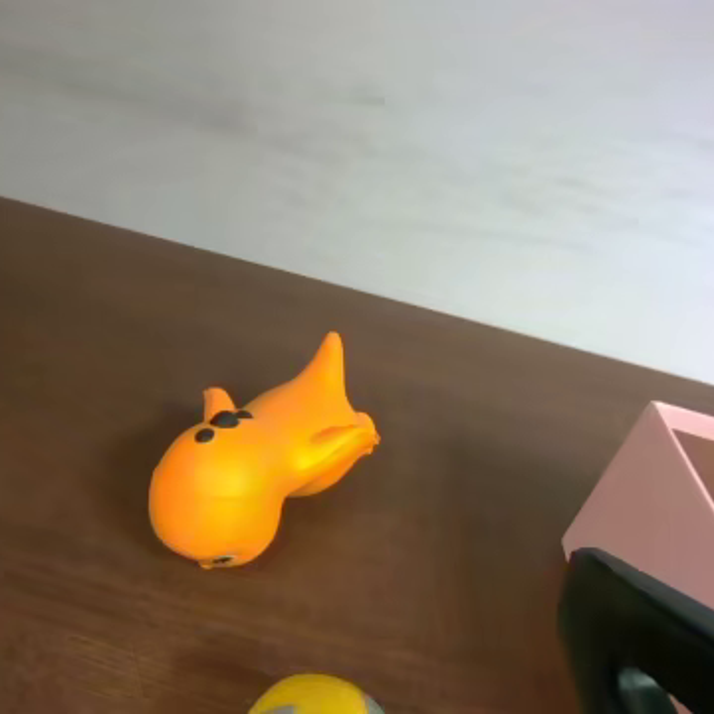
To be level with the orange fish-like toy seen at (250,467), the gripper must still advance 6 inches.
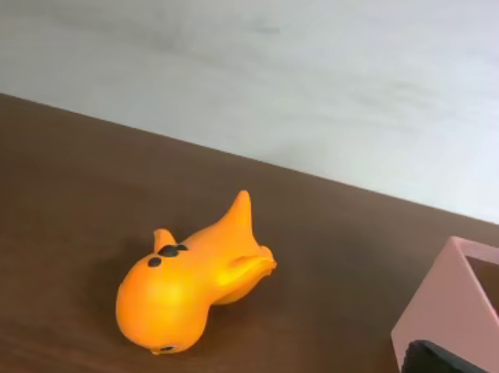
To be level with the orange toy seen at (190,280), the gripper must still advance 7 inches.
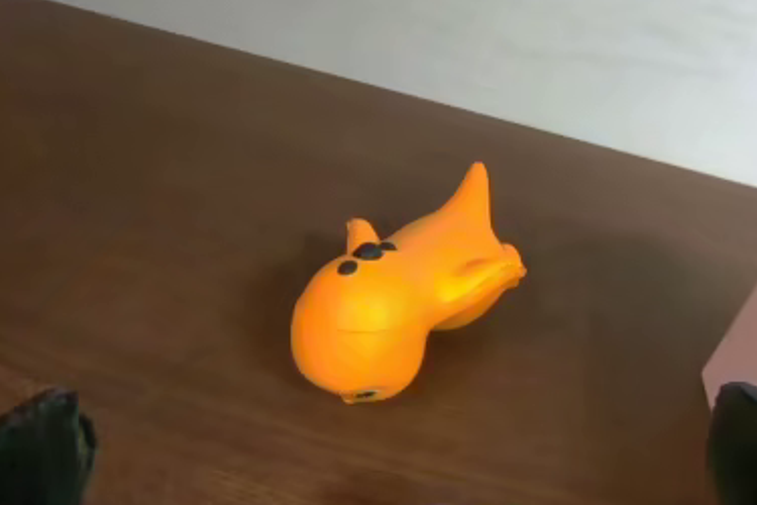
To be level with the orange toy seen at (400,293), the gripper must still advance 7 inches.
